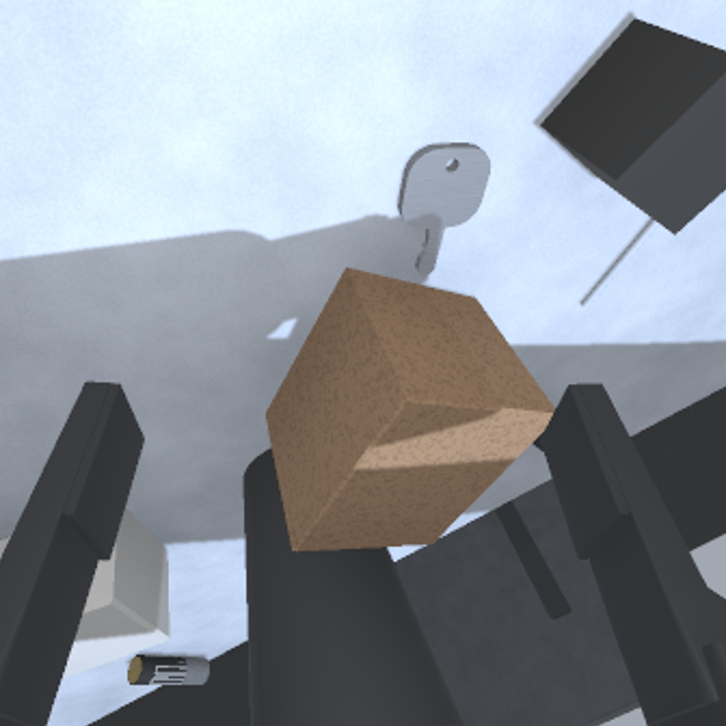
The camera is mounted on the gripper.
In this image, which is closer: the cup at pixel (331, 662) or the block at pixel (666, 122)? It looks like the block is nearer.
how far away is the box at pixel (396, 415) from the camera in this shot Depth: 0.132 meters.
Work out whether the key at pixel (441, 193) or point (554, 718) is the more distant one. Farther: point (554, 718)
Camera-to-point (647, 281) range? Depth: 0.215 meters.
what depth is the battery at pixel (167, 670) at It's about 0.338 meters away.
